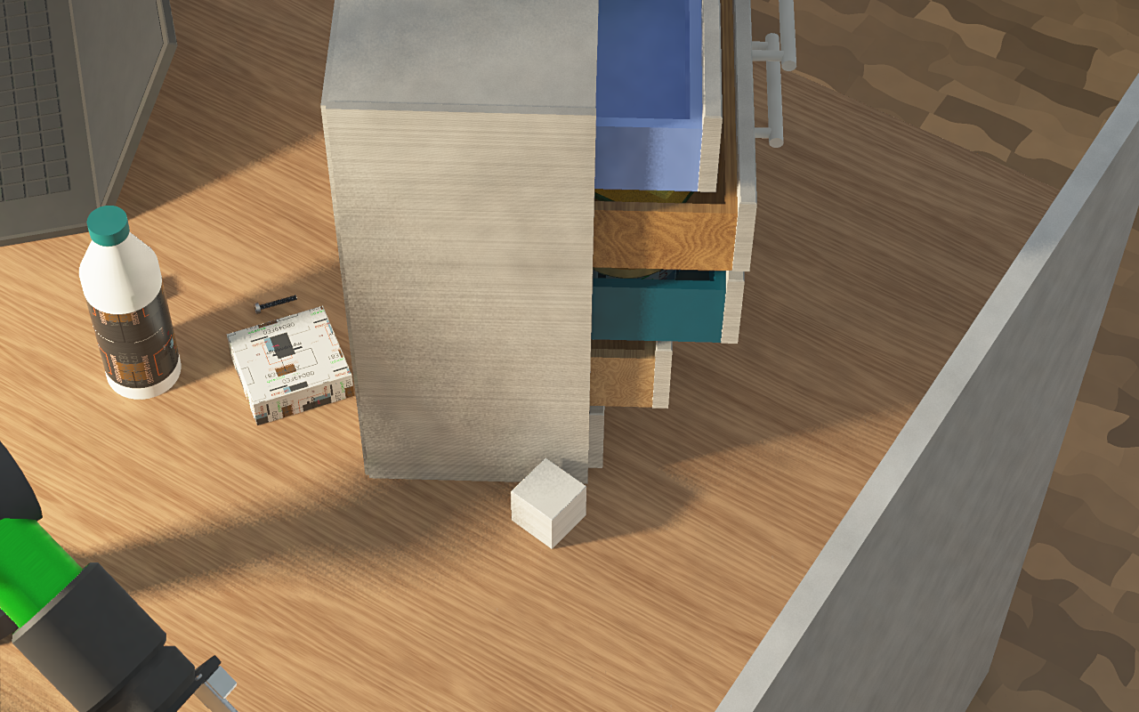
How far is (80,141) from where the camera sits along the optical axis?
1929mm

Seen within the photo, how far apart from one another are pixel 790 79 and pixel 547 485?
1.719 feet

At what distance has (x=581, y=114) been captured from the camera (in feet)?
4.573

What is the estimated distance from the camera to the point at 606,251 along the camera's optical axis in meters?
1.518

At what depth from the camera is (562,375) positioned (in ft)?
5.294

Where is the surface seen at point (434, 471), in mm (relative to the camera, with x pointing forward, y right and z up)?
(1719, -106, -91)

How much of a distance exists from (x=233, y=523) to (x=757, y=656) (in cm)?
49.6

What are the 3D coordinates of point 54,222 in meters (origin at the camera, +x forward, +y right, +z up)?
(1.872, -0.441, 0.115)

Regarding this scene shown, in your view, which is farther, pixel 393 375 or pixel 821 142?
pixel 821 142

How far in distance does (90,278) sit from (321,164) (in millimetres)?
319

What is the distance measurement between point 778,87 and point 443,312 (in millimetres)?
336

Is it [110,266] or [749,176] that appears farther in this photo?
[110,266]

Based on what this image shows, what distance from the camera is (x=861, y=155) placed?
1941 mm

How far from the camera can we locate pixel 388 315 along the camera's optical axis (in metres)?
1.563

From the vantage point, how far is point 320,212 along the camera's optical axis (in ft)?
6.223

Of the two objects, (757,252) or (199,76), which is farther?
(199,76)

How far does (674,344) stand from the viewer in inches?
71.31
